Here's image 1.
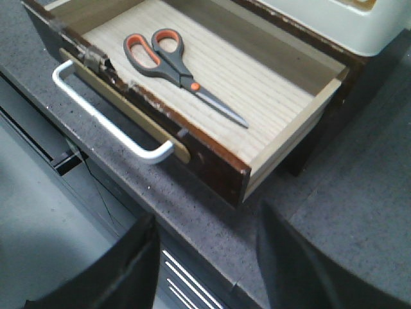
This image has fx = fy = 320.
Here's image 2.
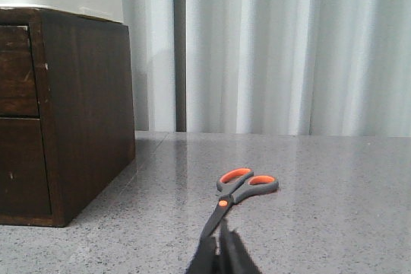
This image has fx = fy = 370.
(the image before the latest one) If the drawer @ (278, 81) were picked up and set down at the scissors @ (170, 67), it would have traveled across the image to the left.
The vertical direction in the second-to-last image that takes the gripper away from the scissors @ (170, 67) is down.
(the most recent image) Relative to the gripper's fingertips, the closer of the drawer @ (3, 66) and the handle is the drawer.
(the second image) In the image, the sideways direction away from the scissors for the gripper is left.
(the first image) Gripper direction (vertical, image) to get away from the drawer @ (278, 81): down.
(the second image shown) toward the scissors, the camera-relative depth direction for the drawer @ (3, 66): farther
